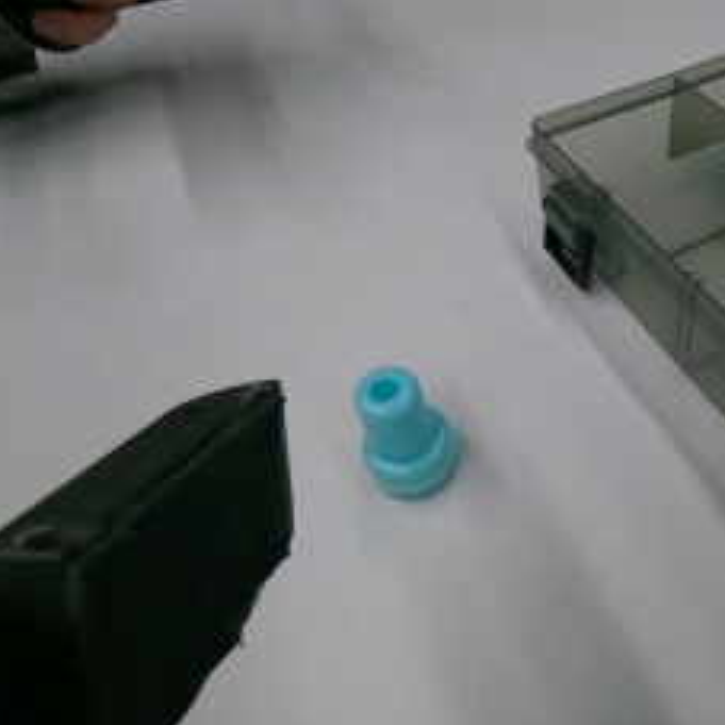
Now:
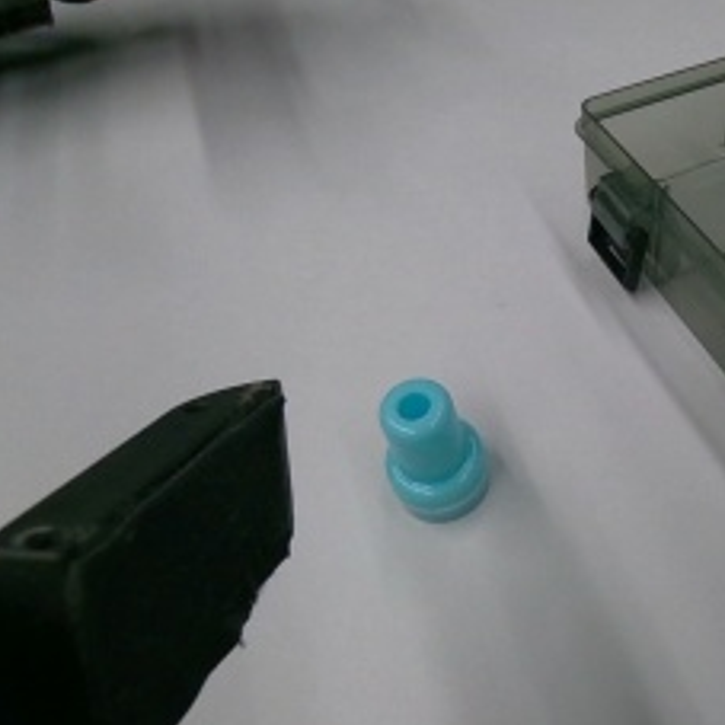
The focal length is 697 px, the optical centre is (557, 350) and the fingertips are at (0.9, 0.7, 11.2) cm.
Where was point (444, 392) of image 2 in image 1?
[412, 378]
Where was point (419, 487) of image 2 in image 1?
[392, 466]
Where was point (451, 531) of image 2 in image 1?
[424, 508]
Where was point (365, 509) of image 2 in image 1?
[344, 493]
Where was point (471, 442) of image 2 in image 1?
[439, 425]
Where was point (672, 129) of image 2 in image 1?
[617, 143]
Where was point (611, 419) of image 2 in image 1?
[568, 403]
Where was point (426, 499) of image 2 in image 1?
[399, 478]
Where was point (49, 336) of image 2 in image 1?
[43, 354]
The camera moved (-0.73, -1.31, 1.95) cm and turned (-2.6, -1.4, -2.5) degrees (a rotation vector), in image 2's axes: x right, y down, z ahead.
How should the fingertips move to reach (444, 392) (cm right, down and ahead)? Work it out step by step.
In image 1: (412, 378)
Lens distortion: small
With the camera's turn undone = (412, 378) rotated by (2.6, 1.4, 2.5) degrees = (429, 340)
Shift in y = 340 − 392 = -52 px
Pixels from centre = 340 − 350 = -10 px
Depth = (focal length × move down − pixels from centre × move ahead) / shift = (697 × (-1.31) − (-10) × 1.95) / (-52) = (-913.07 − (-19.5)) / (-52) = -893.57 / (-52) = 17.2 cm
Right of the camera = (x − centre x) × depth / focal length = (444 − 557) × 17.2 / 697 = -2.8 cm
Down from the camera = (y − centre y) × depth / focal length = (392 − 350) × 17.2 / 697 = 1.0 cm
Offset = (right, down, depth) − fingertips = (-2.8, 1.0, 17.2) − (0.9, 0.7, 11.2) = (-3.7, 0.3, 6.0) cm
If I closed now, would that point be between the fingertips? no
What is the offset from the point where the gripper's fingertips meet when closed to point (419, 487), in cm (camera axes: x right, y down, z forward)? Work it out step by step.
In image 1: (392, 466)
Lens distortion: small
With the camera's turn undone = (392, 466) rotated by (2.6, 1.4, 2.5) degrees = (407, 426)
Shift in y = 426 − 487 = -61 px
Pixels from centre = 426 − 350 = 76 px
Depth = (focal length × move down − pixels from centre × move ahead) / shift = (697 × (-1.31) − 76 × 1.95) / (-61) = (-913.07 − 148.2) / (-61) = -1061.27 / (-61) = 17.4 cm
Right of the camera = (x − centre x) × depth / focal length = (419 − 557) × 17.4 / 697 = -3.4 cm
Down from the camera = (y − centre y) × depth / focal length = (487 − 350) × 17.4 / 697 = 3.4 cm
Offset = (right, down, depth) − fingertips = (-3.4, 3.4, 17.4) − (0.9, 0.7, 11.2) = (-4.3, 2.7, 6.2) cm
If I closed now, would that point be between the fingertips? no
